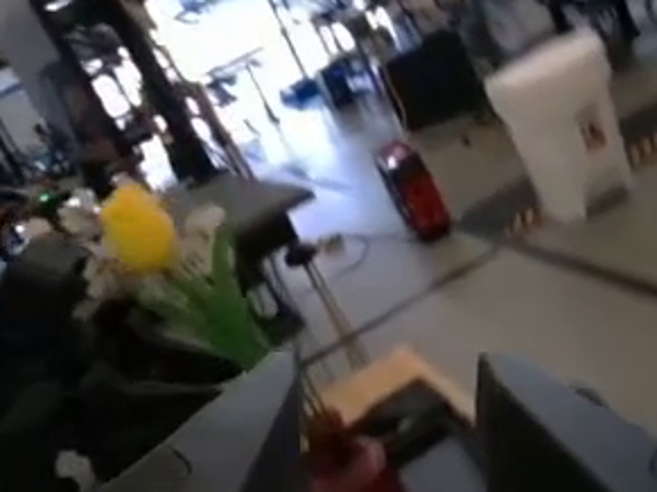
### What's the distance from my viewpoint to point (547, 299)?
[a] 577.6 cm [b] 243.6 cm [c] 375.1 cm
b

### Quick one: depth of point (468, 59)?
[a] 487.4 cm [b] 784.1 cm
a

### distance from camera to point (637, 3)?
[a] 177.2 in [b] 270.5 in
a

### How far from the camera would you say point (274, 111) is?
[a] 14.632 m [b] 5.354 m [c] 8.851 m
b

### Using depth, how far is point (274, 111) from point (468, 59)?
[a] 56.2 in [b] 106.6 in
a

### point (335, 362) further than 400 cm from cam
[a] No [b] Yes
a

